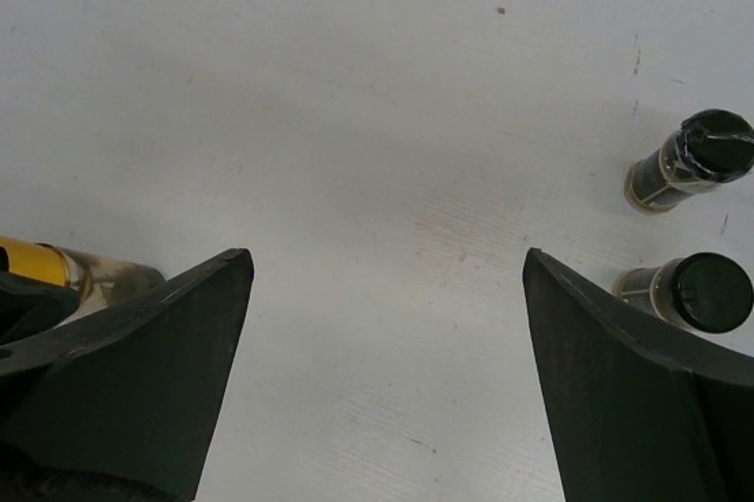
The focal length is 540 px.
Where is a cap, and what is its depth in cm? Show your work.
Pixel: (713, 291)
Edges: (671, 292), (753, 292)
Apparent size = 753 - 671 = 82 px
Real size ~ 4.0 cm
Distance from the camera = focal length * real size / apparent size = 540 * 4.0 / 82 = 26.3 cm
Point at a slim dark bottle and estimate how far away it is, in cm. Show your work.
Pixel: (710, 153)
Edges: (675, 132), (705, 192)
Apparent size = sqrt((705 - 675)**2 + (192 - 132)**2) = 67 px
Real size ~ 3.8 cm
Distance from the camera = focal length * real size / apparent size = 540 * 3.8 / 67 = 30.6 cm
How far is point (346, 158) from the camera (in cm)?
40.5
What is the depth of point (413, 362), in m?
0.372
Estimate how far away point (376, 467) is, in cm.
36.0
